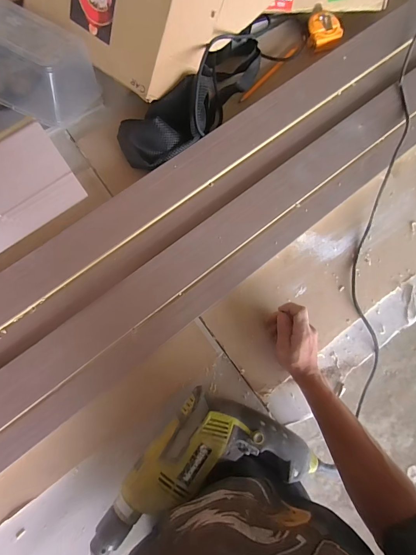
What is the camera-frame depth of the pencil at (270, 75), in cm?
58.0
